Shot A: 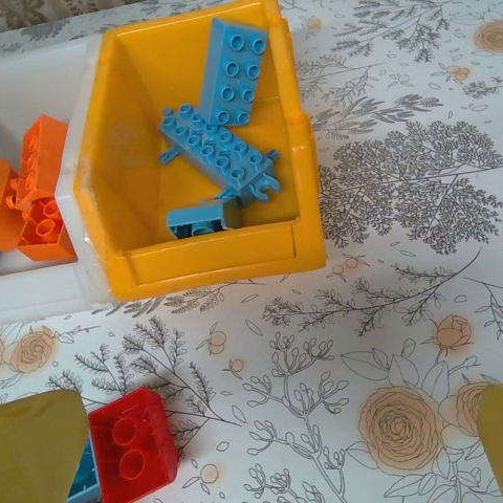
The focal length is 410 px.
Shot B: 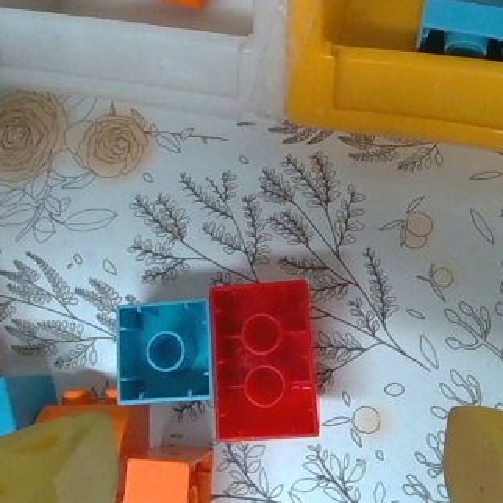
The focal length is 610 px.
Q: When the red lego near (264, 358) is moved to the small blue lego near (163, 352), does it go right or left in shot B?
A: left
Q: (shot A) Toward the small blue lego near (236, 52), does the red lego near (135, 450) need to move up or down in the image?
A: up
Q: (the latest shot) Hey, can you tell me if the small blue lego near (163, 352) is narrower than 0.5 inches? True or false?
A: false
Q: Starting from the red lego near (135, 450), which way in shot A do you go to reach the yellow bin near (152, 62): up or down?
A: up
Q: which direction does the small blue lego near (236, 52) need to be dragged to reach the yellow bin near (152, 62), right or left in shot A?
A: left
